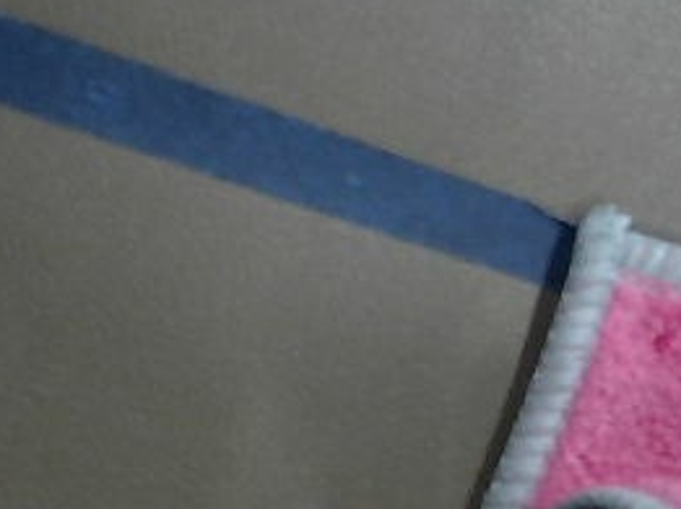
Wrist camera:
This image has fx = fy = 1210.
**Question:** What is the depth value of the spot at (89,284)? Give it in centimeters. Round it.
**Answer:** ~15 cm

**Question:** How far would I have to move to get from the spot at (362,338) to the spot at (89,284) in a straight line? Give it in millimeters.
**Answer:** ~35 mm

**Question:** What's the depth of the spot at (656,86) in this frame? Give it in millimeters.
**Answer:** ~167 mm

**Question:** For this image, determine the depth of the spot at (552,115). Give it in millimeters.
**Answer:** ~163 mm

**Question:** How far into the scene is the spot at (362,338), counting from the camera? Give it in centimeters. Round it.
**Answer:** ~16 cm

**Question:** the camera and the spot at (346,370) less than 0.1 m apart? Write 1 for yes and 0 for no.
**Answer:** 0

